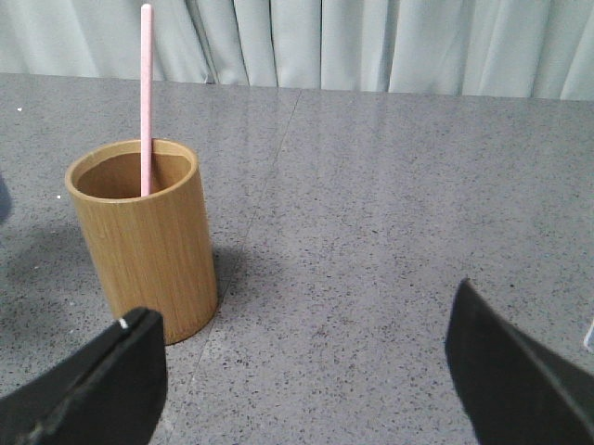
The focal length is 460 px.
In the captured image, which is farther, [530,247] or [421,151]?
[421,151]

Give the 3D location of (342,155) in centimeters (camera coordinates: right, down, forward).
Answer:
(6.0, -7.1, 56.9)

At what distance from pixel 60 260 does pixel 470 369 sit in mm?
401

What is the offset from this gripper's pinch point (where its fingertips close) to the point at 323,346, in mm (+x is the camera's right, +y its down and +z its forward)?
(19, 67, 222)

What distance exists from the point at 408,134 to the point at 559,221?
8.65 inches

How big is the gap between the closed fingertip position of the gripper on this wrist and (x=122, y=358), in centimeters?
4.5

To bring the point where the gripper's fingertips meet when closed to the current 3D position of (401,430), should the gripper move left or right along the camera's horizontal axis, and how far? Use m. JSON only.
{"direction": "right", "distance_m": 0.064}

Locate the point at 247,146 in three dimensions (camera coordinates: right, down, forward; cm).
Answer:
(-6.0, -8.5, 59.2)

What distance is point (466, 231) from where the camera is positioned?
0.45 m

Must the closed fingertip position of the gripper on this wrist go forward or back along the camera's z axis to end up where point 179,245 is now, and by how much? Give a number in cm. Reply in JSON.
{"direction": "forward", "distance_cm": 18.1}

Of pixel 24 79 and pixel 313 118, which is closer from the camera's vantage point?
pixel 313 118

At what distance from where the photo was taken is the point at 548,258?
41.3cm

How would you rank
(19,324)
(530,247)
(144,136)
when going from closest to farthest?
(144,136), (19,324), (530,247)

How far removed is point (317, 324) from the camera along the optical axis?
35.4cm

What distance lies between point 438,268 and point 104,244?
27.3 centimetres

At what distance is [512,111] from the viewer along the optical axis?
66.4cm

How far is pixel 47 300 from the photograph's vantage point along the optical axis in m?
0.38

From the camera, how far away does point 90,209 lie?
27.2cm

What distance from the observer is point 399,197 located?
19.41 inches

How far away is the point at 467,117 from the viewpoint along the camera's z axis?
0.65 meters

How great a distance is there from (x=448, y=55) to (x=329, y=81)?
0.18 metres

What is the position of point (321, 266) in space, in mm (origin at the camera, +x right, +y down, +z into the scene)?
(25, 49, 407)

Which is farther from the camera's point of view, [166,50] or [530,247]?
[166,50]

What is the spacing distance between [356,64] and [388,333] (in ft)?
1.64

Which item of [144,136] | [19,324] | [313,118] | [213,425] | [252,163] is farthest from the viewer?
[313,118]

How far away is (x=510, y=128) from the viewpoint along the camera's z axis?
2.043 feet

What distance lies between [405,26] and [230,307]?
0.51 meters
